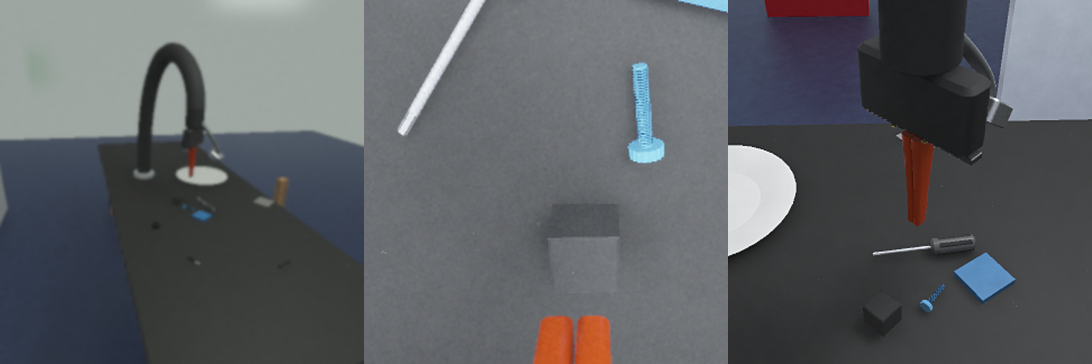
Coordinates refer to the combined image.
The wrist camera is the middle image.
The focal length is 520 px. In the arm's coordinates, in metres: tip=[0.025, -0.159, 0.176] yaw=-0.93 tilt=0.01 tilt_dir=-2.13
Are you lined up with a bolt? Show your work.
Bolt: pixel (645, 140)
Going straight down, the gripper lands at: (587, 125)
Offset right in the image ≈ 0.023 m
Offset up in the image ≈ -0.002 m
Image right, in the arm's axes = (cos(yaw), sin(yaw)) = (cos(-0.93), sin(-0.93)) = (0.598, -0.802)
Image up, in the arm's axes = (-sin(yaw), cos(yaw)) = (0.802, 0.598)
Move = offset right × image right + offset up × image up = 0.023 × (0.598, -0.802) + (-0.002) × (0.802, 0.598) = (0.012, -0.020) m
Goal = tip + move = (0.025, -0.159) + (0.012, -0.020) = (0.037, -0.179) m
Distance to move = √(0.012² + (-0.020)²) = 0.023 m
Lined up (within 0.02 m)? 0.023 ≥ 0.02, so no
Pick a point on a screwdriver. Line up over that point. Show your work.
Screwdriver: pixel (445, 57)
Going straight down, the gripper lands at: (587, 125)
Offset right in the image ≈ -0.049 m
Offset up in the image ≈ 0.031 m
Image right, in the arm's axes = (cos(yaw), sin(yaw)) = (cos(-0.93), sin(-0.93)) = (0.598, -0.802)
Image up, in the arm's axes = (-sin(yaw), cos(yaw)) = (0.802, 0.598)
Move = offset right × image right + offset up × image up = -0.049 × (0.598, -0.802) + 0.031 × (0.802, 0.598) = (-0.004, 0.058) m
Goal = tip + move = (0.025, -0.159) + (-0.004, 0.058) = (0.021, -0.101) m
Distance to move = √((-0.004)² + 0.058²) = 0.058 m
Already lined up (within 0.02 m)? 0.058 ≥ 0.02, so no
